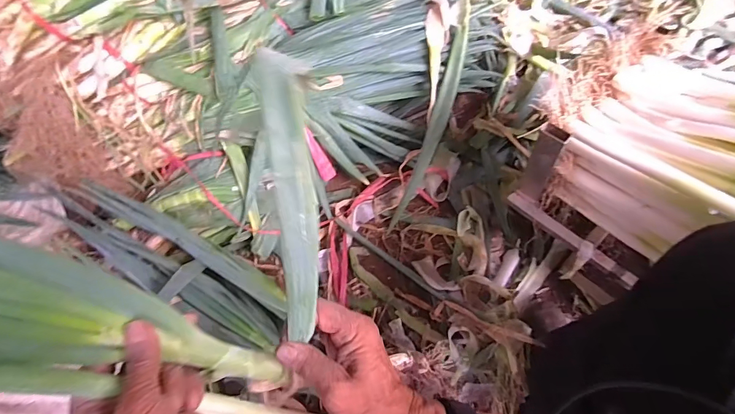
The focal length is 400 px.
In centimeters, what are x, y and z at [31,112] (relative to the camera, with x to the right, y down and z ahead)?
(-71.4, -20.0, 84.7)

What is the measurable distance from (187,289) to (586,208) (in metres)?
0.771

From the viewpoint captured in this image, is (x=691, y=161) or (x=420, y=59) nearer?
(x=691, y=161)

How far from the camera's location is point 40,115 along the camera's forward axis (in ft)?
2.772

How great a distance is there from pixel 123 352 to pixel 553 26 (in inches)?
43.77

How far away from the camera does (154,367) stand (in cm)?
28.6

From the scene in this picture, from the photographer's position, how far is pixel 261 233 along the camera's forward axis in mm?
905

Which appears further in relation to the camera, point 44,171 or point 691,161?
point 44,171

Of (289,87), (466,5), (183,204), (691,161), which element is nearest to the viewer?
(289,87)

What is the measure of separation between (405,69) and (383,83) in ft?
0.174

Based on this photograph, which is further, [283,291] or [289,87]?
[283,291]

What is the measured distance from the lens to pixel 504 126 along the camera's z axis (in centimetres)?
89.8

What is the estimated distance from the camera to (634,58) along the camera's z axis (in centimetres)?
64.6

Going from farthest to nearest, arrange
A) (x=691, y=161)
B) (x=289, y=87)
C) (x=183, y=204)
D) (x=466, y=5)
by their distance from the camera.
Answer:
(x=183, y=204), (x=466, y=5), (x=691, y=161), (x=289, y=87)

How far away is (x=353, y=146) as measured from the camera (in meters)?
0.879

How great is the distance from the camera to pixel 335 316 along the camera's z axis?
0.322 m

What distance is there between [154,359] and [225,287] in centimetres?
56.5

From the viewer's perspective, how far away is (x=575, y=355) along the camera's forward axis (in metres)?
0.610

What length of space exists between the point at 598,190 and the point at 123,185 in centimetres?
99.2

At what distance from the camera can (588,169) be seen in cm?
60.4

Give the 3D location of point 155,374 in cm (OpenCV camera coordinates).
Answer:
(-15.2, 12.0, 28.5)

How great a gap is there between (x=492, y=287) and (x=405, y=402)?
542 millimetres

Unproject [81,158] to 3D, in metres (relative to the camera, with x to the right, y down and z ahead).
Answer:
(-0.649, -0.111, 0.902)
